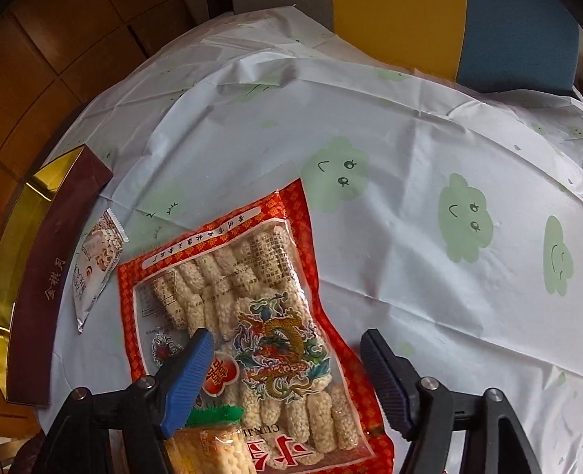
the point at (280, 393) observed depth ... 96mm
the point at (431, 100) distance from lens ... 187mm
the point at (348, 170) distance from viewpoint ... 164mm
the point at (307, 223) depth (from camera) ... 129mm
depth diff the point at (147, 273) - the point at (87, 393) ... 93mm
real distance the point at (204, 284) to the point at (280, 393) ... 72mm
the point at (204, 284) depth ... 132mm
3D distance between the point at (348, 170) and the point at (87, 393) ... 185mm
